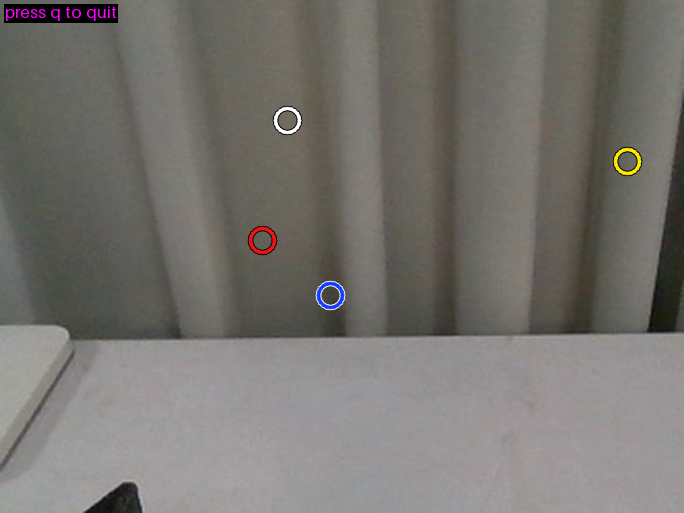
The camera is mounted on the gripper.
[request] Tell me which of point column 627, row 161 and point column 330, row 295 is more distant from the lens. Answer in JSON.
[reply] {"result": "point column 330, row 295"}
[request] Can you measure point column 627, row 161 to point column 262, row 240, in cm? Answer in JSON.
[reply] {"result_cm": 27.5}
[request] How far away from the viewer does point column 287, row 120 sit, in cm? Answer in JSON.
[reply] {"result_cm": 59.5}
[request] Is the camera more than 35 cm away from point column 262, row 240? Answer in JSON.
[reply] {"result": true}
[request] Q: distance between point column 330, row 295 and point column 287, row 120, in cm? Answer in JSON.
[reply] {"result_cm": 14.7}
